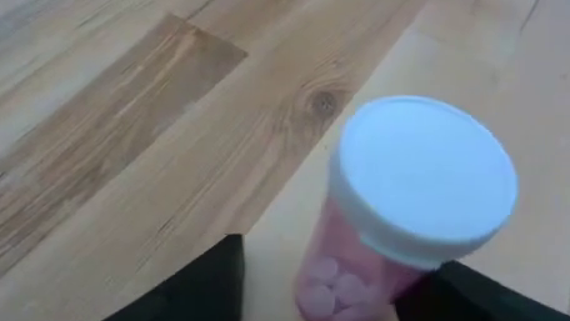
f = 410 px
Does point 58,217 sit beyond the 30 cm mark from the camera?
Nope.
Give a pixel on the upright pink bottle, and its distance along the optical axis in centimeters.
375,269, 7.1 cm
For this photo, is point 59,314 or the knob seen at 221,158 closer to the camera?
Not in frame.
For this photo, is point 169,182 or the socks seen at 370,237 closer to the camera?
No socks in this image.
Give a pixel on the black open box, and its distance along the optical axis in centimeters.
Not in frame.
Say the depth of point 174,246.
11.1 cm.
